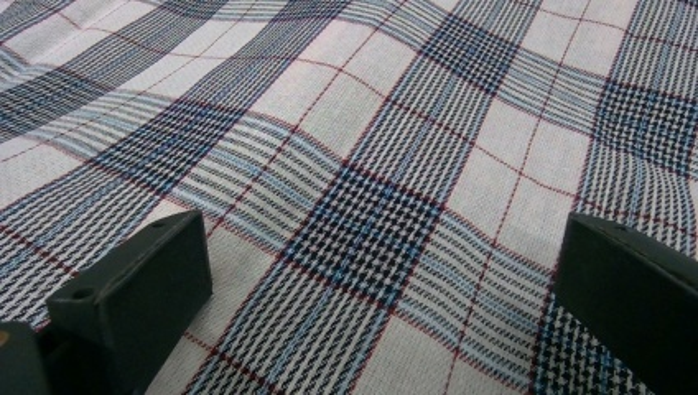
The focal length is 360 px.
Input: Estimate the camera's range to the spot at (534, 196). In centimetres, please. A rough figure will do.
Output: 13 cm
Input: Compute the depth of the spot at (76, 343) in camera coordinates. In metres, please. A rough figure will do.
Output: 0.05 m
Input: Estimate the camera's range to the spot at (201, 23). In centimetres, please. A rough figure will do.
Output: 19 cm
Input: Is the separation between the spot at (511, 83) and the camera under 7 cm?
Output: Nope
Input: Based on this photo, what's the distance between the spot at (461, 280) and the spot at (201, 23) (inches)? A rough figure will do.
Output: 7 in
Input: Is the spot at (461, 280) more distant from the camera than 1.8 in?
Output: Yep
